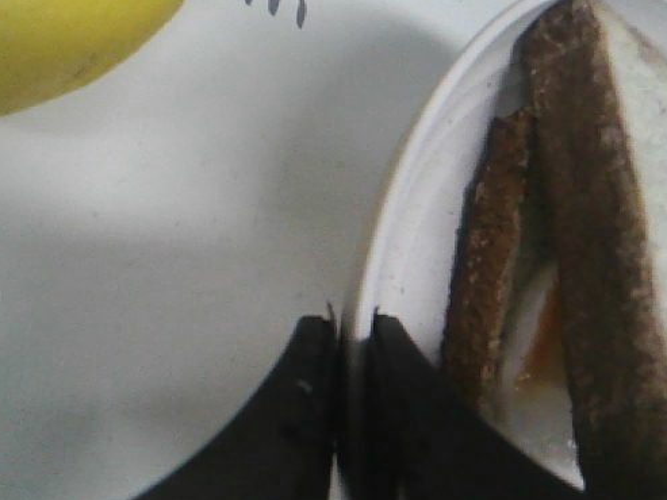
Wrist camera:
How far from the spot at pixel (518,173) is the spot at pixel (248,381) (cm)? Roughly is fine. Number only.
10
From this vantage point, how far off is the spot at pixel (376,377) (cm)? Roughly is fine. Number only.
10
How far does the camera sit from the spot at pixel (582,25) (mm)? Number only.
152
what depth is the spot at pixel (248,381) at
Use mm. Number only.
201
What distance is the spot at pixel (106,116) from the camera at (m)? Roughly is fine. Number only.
0.18
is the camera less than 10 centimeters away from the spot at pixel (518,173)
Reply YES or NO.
NO
